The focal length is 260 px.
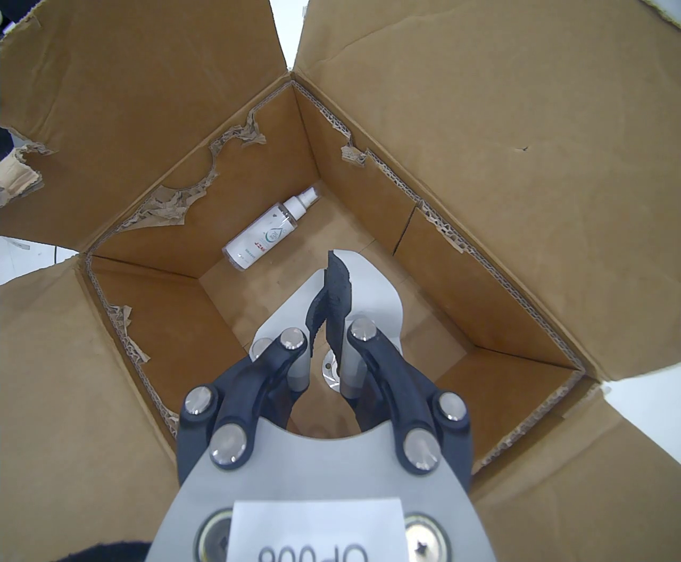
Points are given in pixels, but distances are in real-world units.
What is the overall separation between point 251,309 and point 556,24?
355 millimetres

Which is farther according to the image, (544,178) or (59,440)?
(59,440)

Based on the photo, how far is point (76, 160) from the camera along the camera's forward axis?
14.9cm

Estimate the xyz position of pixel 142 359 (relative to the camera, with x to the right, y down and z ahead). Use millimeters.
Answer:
(-138, 62, 189)

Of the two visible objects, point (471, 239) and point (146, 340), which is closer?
point (471, 239)

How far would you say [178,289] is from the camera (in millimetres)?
296

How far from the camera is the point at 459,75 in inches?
5.11

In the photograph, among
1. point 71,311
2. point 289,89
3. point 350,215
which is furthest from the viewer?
point 350,215

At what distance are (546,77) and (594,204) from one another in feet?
0.218

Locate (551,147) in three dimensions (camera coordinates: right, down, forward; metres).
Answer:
(0.113, -0.065, 0.117)

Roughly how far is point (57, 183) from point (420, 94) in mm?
231

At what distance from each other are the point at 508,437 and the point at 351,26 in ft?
0.894

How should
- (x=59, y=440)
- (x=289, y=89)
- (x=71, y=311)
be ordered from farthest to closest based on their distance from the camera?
(x=289, y=89), (x=71, y=311), (x=59, y=440)

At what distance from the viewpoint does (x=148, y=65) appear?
0.446 feet

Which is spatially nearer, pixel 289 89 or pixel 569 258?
pixel 569 258

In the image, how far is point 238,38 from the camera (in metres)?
0.155

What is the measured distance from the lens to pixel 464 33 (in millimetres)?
119

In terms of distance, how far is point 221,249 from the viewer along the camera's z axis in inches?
13.15

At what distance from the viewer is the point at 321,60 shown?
7.13 inches

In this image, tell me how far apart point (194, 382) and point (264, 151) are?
0.221 m

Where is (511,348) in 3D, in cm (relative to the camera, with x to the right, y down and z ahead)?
(15.3, 6.0, 20.3)

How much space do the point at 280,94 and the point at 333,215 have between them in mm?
159

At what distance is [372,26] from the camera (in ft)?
0.471
